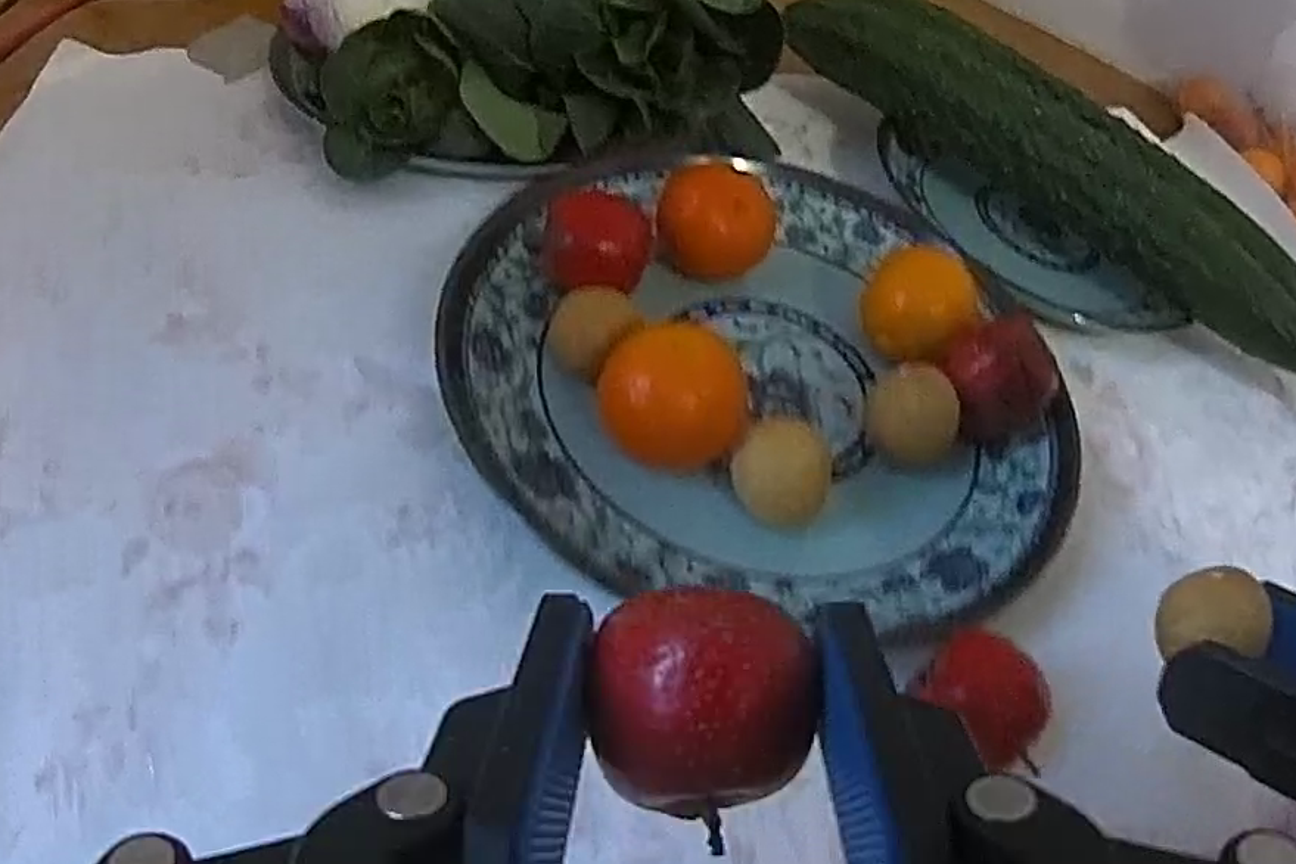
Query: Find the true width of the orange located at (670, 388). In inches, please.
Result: 1.3 in
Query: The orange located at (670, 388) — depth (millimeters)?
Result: 200 mm
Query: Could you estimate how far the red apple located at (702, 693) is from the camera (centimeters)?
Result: 10.0 cm
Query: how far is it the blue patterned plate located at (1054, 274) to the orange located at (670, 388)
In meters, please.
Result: 0.189 m
